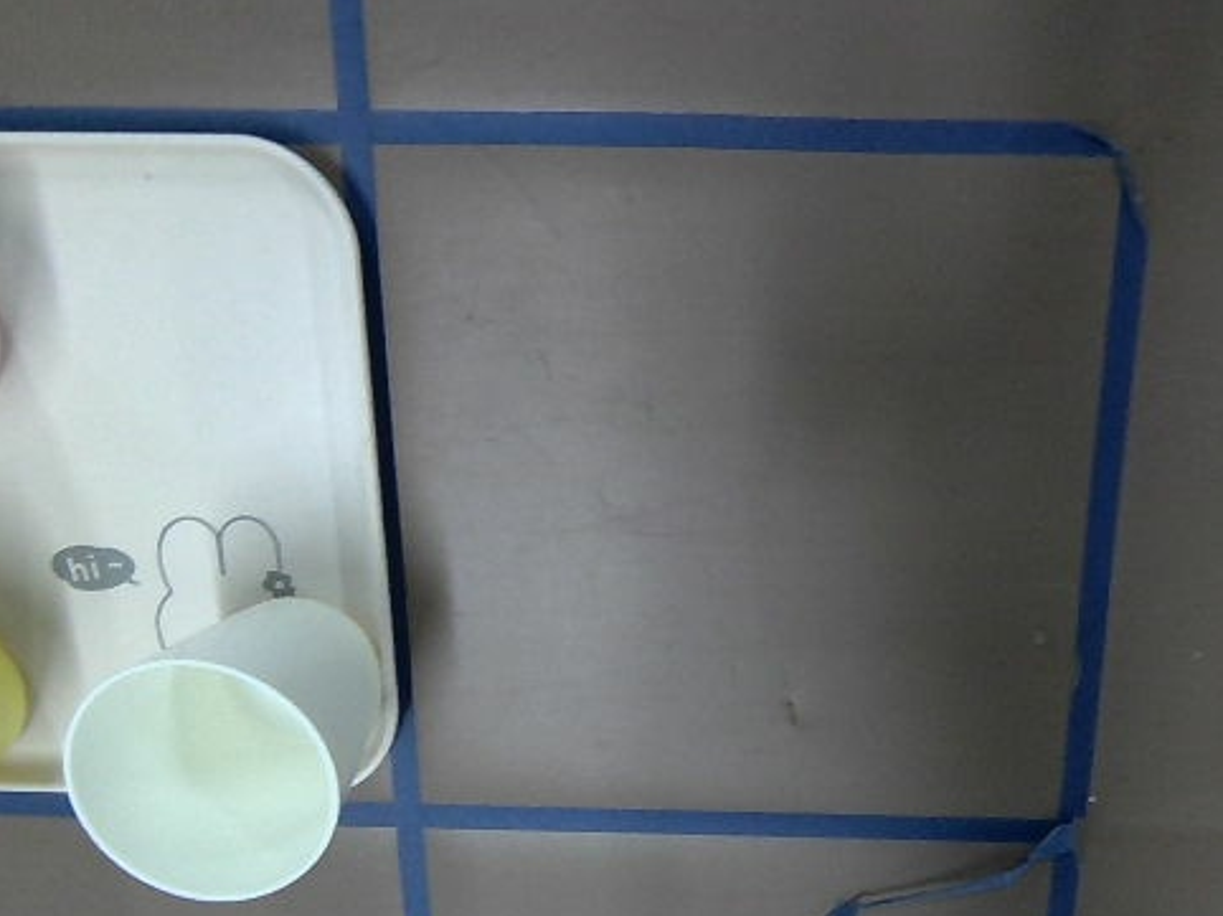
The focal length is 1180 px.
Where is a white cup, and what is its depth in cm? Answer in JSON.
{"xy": [211, 759], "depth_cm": 38.9}
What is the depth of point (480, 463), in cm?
38.9
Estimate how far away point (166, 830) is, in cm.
35.6
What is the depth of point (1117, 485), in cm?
38.8
